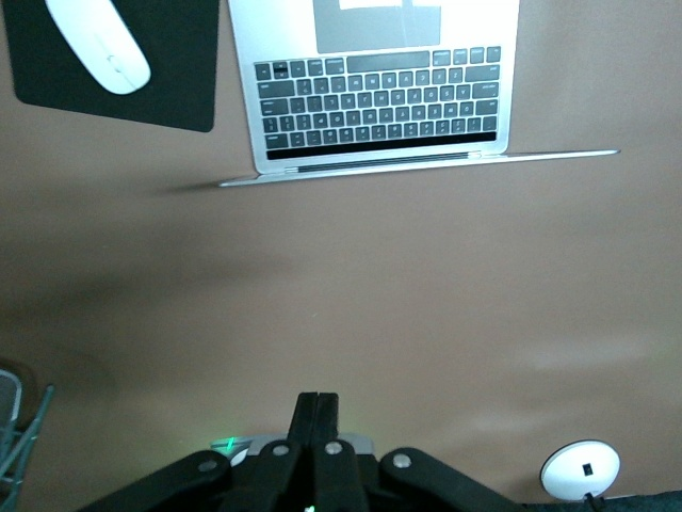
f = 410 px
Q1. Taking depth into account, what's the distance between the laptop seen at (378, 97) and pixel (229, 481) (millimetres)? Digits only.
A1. 433

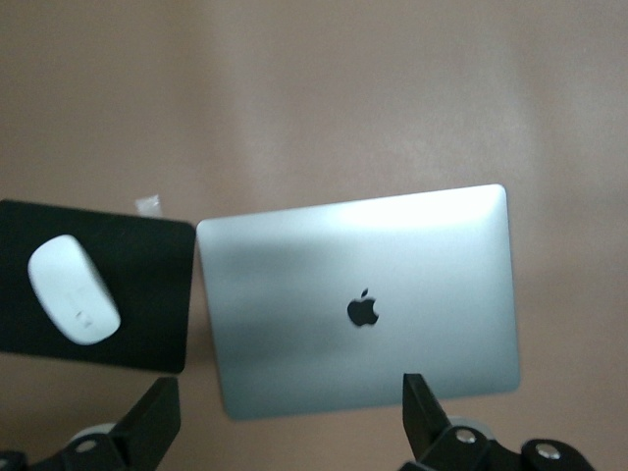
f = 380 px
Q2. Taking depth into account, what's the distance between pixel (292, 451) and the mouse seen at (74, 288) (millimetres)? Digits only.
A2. 279

